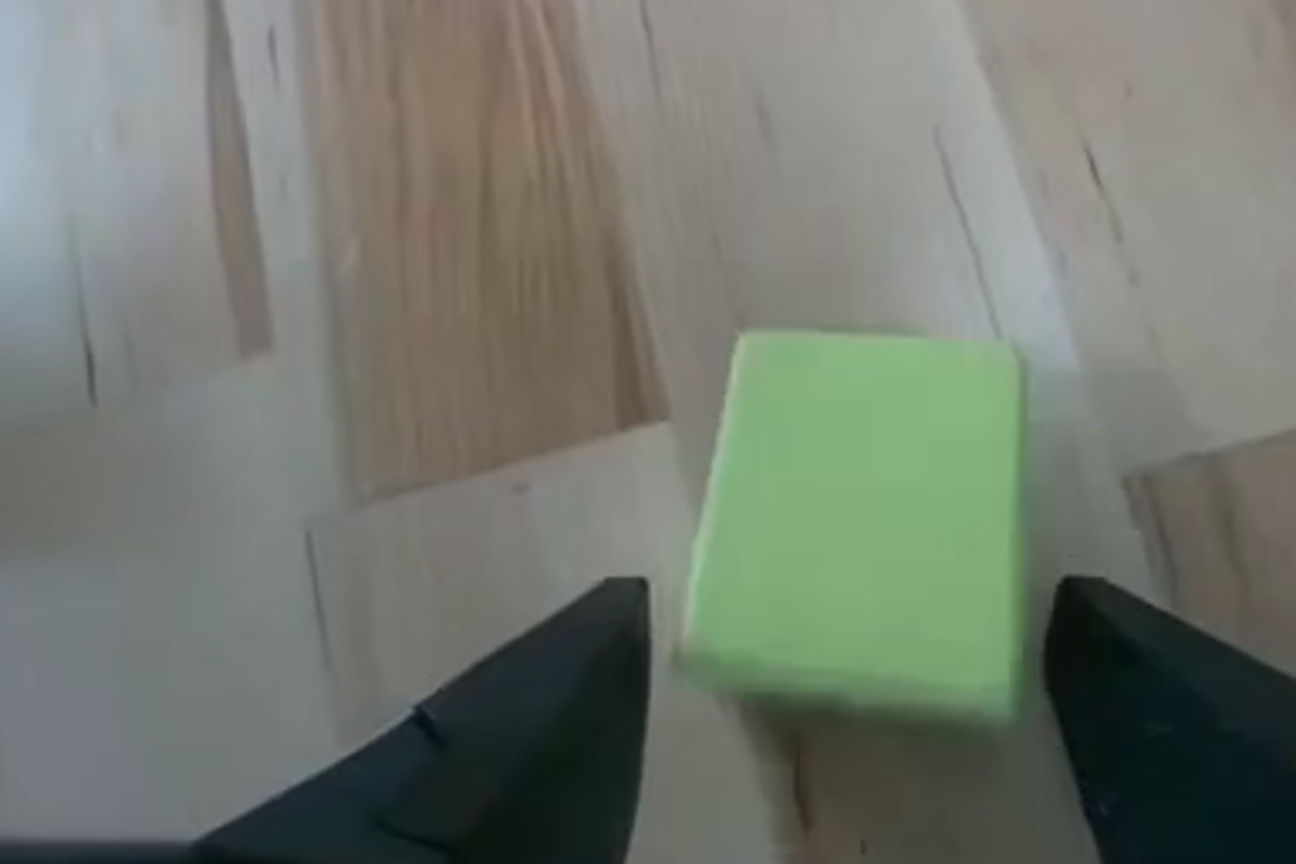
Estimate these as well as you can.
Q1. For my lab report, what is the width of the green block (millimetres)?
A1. 27

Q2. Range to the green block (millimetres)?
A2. 93

